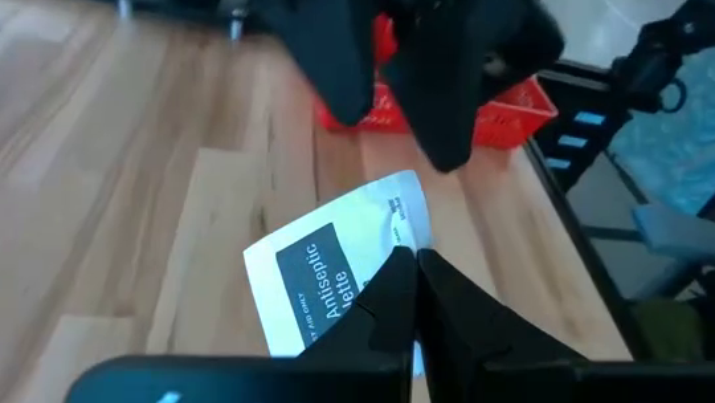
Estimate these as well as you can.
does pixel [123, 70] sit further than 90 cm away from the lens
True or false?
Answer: false
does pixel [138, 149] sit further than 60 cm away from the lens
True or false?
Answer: false
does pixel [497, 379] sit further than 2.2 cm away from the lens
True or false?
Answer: true
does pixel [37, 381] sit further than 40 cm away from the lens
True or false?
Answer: false
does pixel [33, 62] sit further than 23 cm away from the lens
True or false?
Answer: true
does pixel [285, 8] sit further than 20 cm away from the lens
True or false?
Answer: false
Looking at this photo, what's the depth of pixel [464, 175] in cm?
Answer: 38.8 cm
